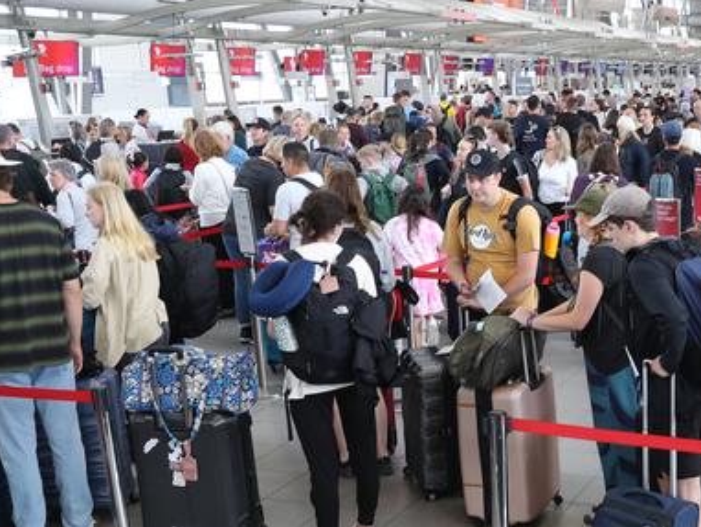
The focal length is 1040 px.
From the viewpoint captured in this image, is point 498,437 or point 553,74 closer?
point 498,437

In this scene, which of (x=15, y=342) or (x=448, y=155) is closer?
(x=15, y=342)

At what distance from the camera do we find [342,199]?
4962mm

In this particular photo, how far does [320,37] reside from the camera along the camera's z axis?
717 inches

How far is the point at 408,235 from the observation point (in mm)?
6882

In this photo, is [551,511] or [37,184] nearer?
[551,511]

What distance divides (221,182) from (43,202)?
198 centimetres

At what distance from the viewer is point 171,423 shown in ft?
15.9

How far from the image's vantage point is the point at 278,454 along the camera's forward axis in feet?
20.7

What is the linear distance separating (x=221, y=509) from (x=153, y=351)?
812 millimetres

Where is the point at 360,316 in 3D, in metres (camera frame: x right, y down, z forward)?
(0.04, 0.22, 4.39)

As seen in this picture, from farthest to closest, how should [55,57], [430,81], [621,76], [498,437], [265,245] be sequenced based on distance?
[621,76]
[430,81]
[55,57]
[265,245]
[498,437]

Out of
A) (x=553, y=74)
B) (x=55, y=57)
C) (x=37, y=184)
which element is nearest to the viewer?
(x=37, y=184)

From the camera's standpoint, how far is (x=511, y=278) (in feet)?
17.8

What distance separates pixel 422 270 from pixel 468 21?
12537 millimetres

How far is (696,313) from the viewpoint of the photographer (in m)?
3.93

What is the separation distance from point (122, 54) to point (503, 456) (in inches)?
893

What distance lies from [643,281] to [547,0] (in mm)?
37041

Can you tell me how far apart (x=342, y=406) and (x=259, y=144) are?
748 cm

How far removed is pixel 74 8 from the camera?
13.2 m

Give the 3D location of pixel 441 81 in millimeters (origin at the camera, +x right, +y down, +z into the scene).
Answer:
(2360, -4683, 27072)

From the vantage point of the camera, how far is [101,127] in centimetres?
1456

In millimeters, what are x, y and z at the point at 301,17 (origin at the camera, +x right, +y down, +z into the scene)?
(-734, -3800, 16513)
